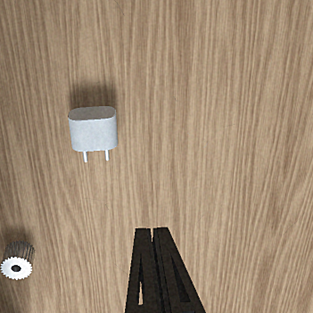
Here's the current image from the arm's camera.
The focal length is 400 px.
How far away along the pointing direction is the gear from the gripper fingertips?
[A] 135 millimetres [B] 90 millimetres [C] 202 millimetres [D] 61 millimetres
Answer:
C
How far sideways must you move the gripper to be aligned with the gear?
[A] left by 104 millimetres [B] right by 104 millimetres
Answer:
A
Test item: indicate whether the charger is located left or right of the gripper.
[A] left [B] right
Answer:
A
